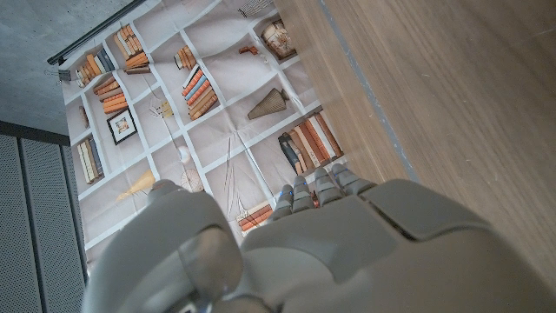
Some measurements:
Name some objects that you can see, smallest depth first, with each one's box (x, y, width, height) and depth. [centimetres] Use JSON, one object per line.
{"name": "bookshelf print curtain", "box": [60, 0, 261, 270], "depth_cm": 57.9}
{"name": "black curtain rod", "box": [47, 0, 98, 65], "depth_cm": 81.0}
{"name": "grey perforated panel", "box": [21, 139, 63, 174], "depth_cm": 104.9}

